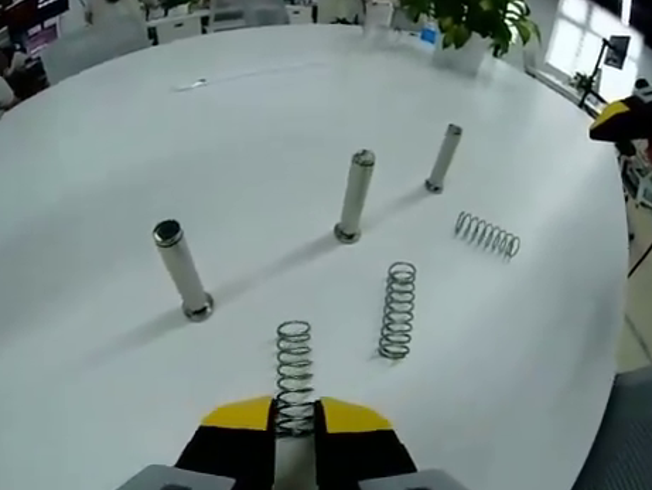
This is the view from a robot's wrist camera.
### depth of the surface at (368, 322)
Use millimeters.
I'd say 150 millimeters.

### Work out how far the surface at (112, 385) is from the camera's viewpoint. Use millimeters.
Looks like 106 millimeters.

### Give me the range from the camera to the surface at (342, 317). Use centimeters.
The surface at (342, 317) sits about 15.0 centimeters away.

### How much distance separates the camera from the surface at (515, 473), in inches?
About 3.8 inches from the camera.

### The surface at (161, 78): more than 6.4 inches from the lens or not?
yes

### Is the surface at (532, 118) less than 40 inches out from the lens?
yes

